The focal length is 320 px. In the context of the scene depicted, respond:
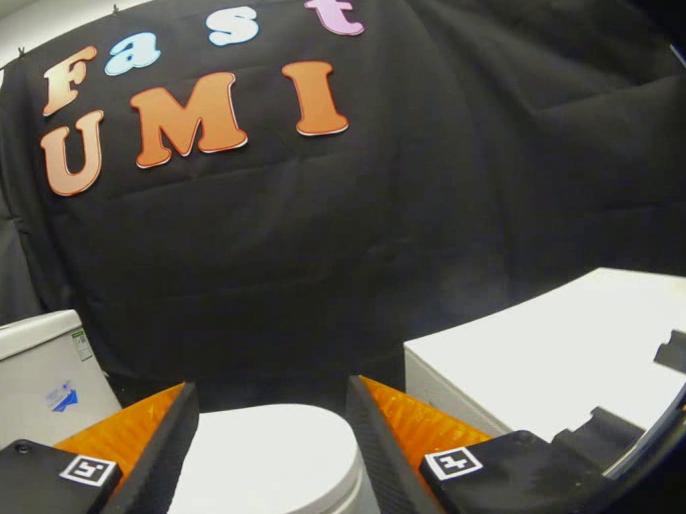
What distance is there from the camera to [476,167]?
1.194m

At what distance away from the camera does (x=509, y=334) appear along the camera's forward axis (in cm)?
49.1

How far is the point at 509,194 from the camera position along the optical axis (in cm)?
117.6

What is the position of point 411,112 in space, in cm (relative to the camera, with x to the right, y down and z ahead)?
(30.0, -64.2, 114.1)

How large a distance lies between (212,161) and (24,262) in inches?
44.27

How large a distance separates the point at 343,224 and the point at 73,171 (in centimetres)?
120.1

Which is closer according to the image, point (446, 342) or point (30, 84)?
point (446, 342)

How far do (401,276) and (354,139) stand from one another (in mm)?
619

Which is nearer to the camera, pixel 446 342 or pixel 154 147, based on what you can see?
pixel 446 342

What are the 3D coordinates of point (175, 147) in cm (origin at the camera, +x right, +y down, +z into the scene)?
(-62.1, -48.7, 104.5)

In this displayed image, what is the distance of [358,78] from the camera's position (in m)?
1.096

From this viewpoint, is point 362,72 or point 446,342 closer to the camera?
point 446,342

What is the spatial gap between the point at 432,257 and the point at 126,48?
1721 mm

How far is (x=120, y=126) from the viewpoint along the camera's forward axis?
38.84 inches

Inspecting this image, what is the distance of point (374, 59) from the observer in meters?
1.088

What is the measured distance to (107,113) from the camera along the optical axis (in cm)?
96.1

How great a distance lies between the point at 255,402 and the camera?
4.154ft

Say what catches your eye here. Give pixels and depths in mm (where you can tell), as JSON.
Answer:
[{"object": "white counter", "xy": [553, 352]}, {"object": "lid", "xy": [263, 457]}, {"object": "tank", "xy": [19, 378], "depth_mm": 286}]
